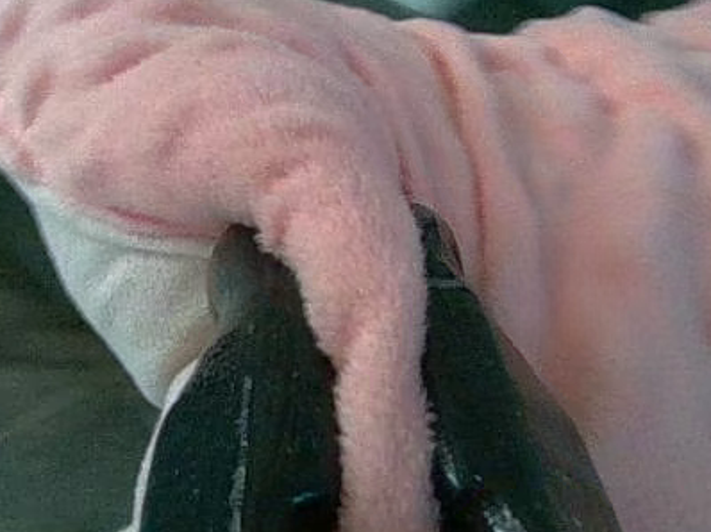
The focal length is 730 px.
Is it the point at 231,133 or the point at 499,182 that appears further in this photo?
the point at 499,182

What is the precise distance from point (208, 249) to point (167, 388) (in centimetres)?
3.4

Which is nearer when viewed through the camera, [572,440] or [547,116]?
[572,440]

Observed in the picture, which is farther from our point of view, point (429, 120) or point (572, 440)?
point (429, 120)

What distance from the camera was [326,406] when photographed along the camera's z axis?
0.202 ft

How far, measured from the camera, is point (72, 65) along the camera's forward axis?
0.367ft

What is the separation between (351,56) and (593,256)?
0.05 meters

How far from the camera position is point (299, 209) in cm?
7.2

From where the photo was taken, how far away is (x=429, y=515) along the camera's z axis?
0.06 m

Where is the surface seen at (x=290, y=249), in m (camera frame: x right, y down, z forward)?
(-0.006, -0.002, 0.071)

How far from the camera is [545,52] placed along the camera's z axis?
6.00 inches

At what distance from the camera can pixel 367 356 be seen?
0.206 ft

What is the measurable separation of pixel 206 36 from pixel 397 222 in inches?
1.98

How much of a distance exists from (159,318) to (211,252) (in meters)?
0.03

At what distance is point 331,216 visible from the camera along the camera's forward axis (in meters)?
0.07

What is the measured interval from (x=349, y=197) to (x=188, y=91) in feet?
0.11

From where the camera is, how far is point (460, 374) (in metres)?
0.06

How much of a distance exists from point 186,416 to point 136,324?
2.38 inches

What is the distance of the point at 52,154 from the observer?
107mm

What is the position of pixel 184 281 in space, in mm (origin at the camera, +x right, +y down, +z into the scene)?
(-25, 2, 107)

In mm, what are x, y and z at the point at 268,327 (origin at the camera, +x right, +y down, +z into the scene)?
(-8, 5, 65)
